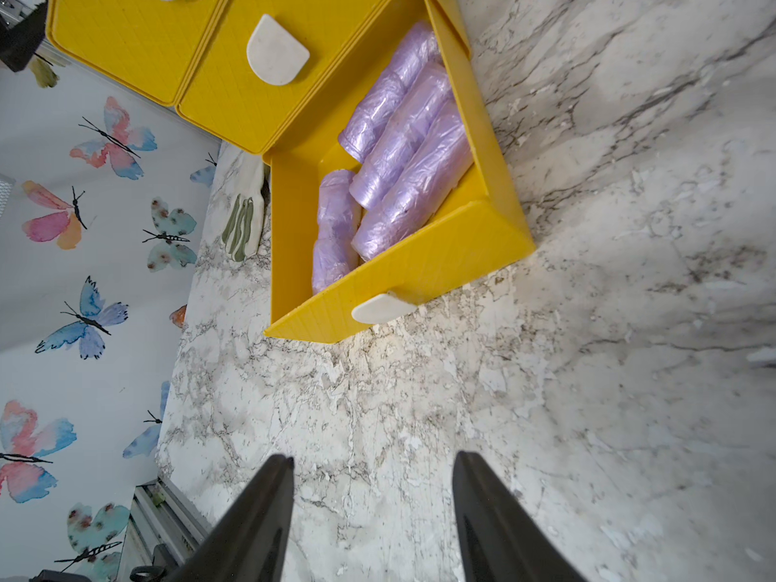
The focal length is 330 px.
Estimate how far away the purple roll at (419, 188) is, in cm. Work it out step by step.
Physical size ≈ 3.1 cm
Endpoints: (401, 175), (441, 203)
Size in the image = √((441 − 401)² + (203 − 175)²) = 49 px
Distance = focal length × physical size ÷ size in the image = 330 × 3.1 ÷ 49 = 20.9 cm
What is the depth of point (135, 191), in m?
0.675
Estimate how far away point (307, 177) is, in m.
0.337
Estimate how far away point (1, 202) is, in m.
0.427
